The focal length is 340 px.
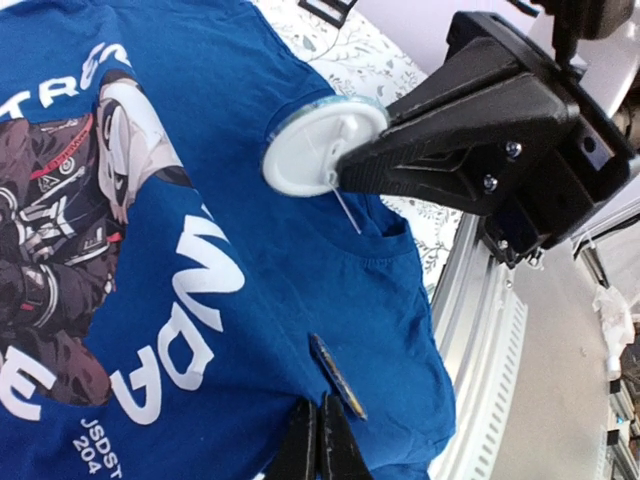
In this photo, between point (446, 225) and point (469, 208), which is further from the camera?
point (446, 225)

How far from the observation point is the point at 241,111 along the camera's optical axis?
246 millimetres

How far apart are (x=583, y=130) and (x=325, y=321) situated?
0.561 feet

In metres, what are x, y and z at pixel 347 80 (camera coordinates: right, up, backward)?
(0.034, 0.172, -0.352)

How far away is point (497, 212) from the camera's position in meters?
0.140

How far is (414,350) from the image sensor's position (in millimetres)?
225

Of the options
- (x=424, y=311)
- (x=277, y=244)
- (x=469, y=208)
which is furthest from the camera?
(x=424, y=311)

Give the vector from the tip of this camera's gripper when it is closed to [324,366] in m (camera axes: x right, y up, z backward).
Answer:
(0.004, -0.023, -0.093)

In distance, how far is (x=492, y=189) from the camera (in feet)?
0.407

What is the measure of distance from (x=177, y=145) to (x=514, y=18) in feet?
1.695

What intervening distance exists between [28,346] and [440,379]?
0.836 feet

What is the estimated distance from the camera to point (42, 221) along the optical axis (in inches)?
5.52

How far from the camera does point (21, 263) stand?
12.7cm

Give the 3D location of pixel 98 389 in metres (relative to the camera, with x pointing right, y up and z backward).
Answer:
(-0.100, -0.070, -0.123)

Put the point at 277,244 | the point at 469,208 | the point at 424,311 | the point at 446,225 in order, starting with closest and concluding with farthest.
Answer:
the point at 469,208 → the point at 277,244 → the point at 424,311 → the point at 446,225

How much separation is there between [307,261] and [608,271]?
83.6cm

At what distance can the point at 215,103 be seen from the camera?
9.35 inches

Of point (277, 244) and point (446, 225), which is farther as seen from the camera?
point (446, 225)

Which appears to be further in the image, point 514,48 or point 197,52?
point 197,52

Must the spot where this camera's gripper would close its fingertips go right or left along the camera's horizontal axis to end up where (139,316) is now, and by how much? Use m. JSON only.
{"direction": "left", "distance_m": 0.078}

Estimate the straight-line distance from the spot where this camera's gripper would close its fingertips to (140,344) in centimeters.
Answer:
8.4

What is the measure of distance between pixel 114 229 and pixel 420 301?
21.0 centimetres

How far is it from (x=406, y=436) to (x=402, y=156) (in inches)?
6.94

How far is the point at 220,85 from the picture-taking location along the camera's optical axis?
24.8 cm

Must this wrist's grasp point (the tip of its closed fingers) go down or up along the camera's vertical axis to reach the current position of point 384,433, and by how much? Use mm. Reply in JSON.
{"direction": "down", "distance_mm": 68}

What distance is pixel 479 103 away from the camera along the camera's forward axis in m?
0.097

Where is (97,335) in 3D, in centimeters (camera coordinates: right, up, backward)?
(-10.3, -4.7, -13.3)
